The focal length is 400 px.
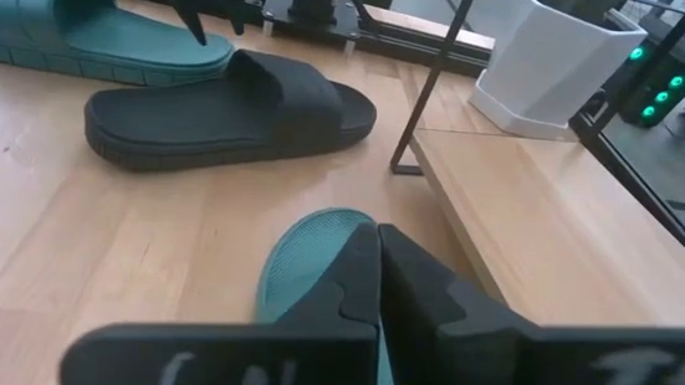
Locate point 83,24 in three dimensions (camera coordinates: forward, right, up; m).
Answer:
(0.352, -0.230, 0.150)

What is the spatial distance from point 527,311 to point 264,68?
249mm

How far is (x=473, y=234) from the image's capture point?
0.275 m

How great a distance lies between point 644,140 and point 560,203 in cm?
300.9

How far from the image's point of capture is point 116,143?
0.268 m

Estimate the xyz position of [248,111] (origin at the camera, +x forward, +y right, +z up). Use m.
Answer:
(0.325, -0.076, 0.066)

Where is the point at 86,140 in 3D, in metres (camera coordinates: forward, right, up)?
(0.298, -0.191, 0.039)

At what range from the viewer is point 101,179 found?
0.907 feet

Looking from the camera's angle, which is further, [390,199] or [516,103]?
[516,103]

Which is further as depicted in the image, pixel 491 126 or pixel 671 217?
pixel 491 126

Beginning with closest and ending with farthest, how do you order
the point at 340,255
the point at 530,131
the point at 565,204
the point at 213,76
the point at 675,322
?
the point at 340,255 → the point at 675,322 → the point at 565,204 → the point at 213,76 → the point at 530,131

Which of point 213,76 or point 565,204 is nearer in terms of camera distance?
point 565,204

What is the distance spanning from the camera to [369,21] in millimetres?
555

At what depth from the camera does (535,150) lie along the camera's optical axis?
0.378 meters

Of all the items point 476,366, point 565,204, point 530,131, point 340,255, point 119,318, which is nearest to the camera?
point 476,366

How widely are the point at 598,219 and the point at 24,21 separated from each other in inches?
18.99

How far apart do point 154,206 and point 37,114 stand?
13.0 cm

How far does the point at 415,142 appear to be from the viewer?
0.336 m

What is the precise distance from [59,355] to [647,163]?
303.6 cm

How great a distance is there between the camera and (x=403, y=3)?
9.936ft

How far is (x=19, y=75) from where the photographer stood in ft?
1.083

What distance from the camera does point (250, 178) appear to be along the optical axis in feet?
1.039

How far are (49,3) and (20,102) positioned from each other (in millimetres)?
82
